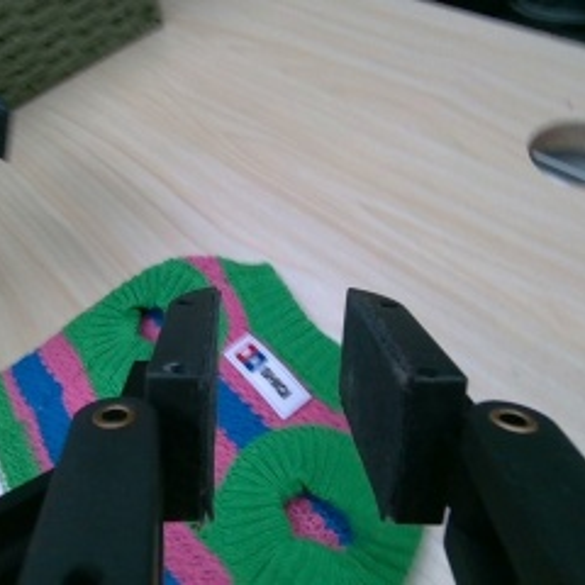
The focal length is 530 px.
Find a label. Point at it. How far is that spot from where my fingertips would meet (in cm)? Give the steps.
Where the fingertips would meet: pixel (270, 323), depth: about 11.2 cm
Label: pixel (249, 354), depth: about 21.0 cm
Forward = object depth - fingertip depth = 21.0 - 11.2 = 9.8 cm
Right of the fingertips: about 0.0 cm
Down from the fingertips: about 1.8 cm
Distance = sqrt(forward^2 + right^2 + down^2) = sqrt(9.8^2 + 0.0^2 + 1.8^2) = 10.0 cm
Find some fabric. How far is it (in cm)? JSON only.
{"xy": [296, 530], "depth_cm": 17.5}
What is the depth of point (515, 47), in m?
0.317
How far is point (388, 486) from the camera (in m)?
0.078
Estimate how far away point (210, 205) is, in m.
0.279
